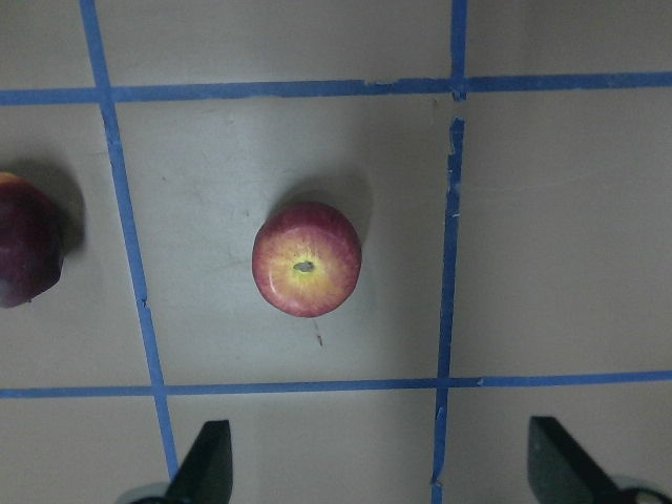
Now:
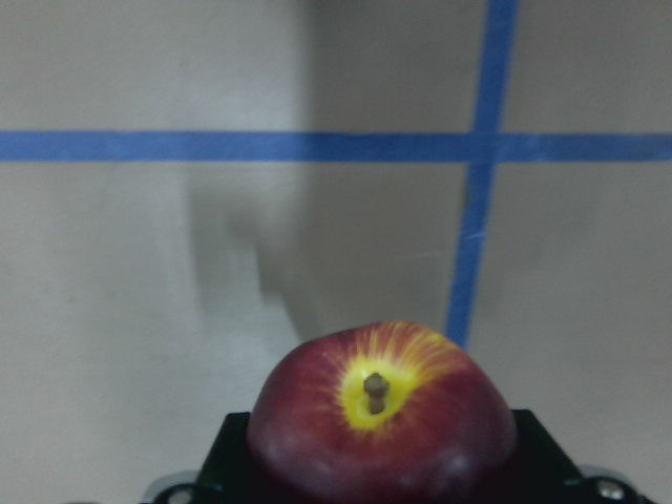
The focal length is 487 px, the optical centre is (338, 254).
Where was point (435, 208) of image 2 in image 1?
[94, 129]
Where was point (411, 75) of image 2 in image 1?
[62, 59]
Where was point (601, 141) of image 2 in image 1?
[172, 89]
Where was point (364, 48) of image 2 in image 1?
[36, 47]
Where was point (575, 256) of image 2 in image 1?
[181, 156]
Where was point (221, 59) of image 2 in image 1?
out of view
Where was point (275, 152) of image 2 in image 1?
[5, 101]
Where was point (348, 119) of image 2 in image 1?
[36, 82]
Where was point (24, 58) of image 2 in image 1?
out of view
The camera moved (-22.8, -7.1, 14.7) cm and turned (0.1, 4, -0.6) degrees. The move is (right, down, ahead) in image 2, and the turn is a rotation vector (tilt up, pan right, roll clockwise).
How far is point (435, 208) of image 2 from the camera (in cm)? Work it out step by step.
Same point in image 1: (94, 129)
Lens distortion: small
Corrected for the turn = (94, 129) rotated by (-0.1, -4, 0.6) degrees = (51, 122)
Parallax in x = 51 - 435 = -384 px
Pixels from centre = 51 - 338 = -287 px
Depth = (focal length × move right - pixels from centre × move ahead) / parallax = (487 × (-22.8) - (-287) × 14.7) / (-384) = (-11103.6 - (-4218.9)) / (-384) = -6884.7 / (-384) = 17.9 cm
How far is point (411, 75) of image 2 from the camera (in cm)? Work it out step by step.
Same point in image 1: (62, 59)
Lens distortion: small
Corrected for the turn = (62, 59) rotated by (-0.1, -4, 0.6) degrees = (18, 48)
Parallax in x = 18 - 411 = -393 px
Pixels from centre = 18 - 338 = -320 px
Depth = (focal length × move right - pixels from centre × move ahead) / parallax = (487 × (-22.8) - (-320) × 14.7) / (-393) = (-11103.6 - (-4704)) / (-393) = -6399.6 / (-393) = 16.3 cm
